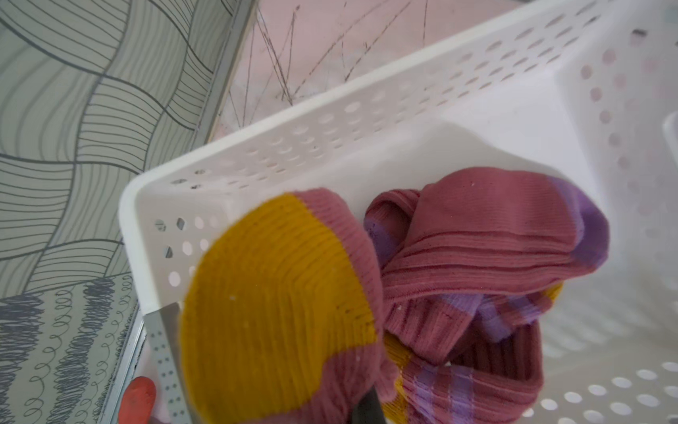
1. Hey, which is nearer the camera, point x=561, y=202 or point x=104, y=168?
point x=561, y=202
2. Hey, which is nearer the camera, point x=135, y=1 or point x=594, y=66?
point x=594, y=66
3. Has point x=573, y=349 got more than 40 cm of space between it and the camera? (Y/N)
N
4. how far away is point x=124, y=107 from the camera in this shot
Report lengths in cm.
20.3 cm
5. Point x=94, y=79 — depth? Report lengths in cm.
18.0 cm
